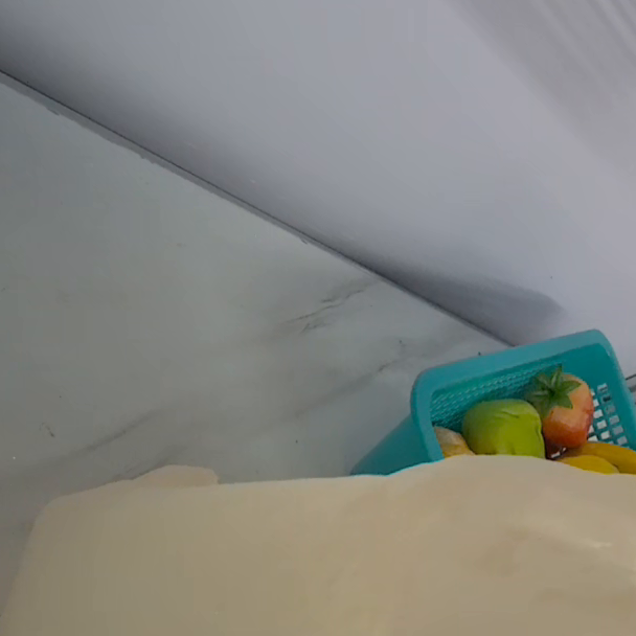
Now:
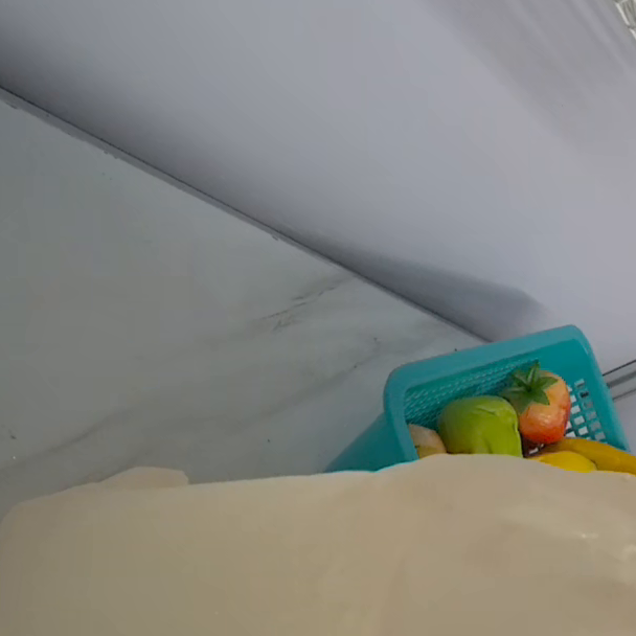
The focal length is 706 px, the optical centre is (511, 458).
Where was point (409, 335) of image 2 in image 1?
[435, 338]
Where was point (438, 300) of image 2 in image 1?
[463, 303]
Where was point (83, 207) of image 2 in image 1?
[120, 211]
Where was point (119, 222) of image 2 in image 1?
[155, 225]
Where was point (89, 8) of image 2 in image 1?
[129, 17]
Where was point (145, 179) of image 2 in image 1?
[180, 183]
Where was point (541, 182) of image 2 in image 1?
[567, 187]
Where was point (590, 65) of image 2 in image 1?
[618, 71]
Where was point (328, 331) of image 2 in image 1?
[355, 333]
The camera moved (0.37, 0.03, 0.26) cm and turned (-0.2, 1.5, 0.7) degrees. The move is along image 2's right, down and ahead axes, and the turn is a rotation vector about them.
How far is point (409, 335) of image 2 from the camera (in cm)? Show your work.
In image 1: (435, 338)
Lens distortion: small, but non-square pixels can throw off triangulation
Depth by eye ≈ 63.1 cm
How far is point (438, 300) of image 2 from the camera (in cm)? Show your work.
In image 1: (463, 303)
Lens distortion: small, but non-square pixels can throw off triangulation
Depth by eye ≈ 69.2 cm
